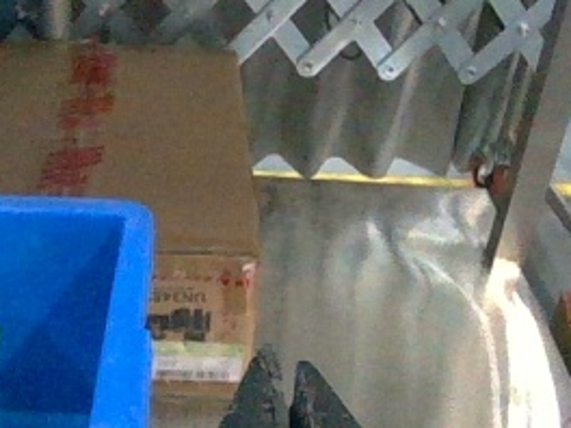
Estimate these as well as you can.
> What distance is the spot at pixel (539, 189) from the camera at?
[1] 473.3 centimetres [2] 285.8 centimetres [3] 104.2 centimetres [4] 172.6 centimetres
[3] 104.2 centimetres
> The spot at pixel (453, 230) closer than 69 centimetres to the lens?
[1] Yes [2] No
[2] No
> From this vantage point, how far off is the spot at pixel (122, 174)?
[1] 319.0 centimetres [2] 45.4 centimetres [3] 166.5 centimetres [4] 86.9 centimetres
[4] 86.9 centimetres
> Along the viewing direction, how far away is the spot at pixel (489, 381)?
[1] 37.0 centimetres [2] 94.8 centimetres [3] 59.2 centimetres
[2] 94.8 centimetres
> I'm trying to figure out if the spot at pixel (113, 314) or the spot at pixel (5, 362) is closer to the camera. Which?
[1] the spot at pixel (113, 314) [2] the spot at pixel (5, 362)
[1] the spot at pixel (113, 314)
> For the log: distance between the spot at pixel (5, 362) and the spot at pixel (122, 174)?
[1] 17.9 centimetres [2] 9.5 centimetres [3] 33.6 centimetres
[3] 33.6 centimetres
> What depth would a depth sensor at the camera report for the spot at pixel (11, 327)?
[1] 34.5 centimetres [2] 55.0 centimetres [3] 87.6 centimetres
[2] 55.0 centimetres
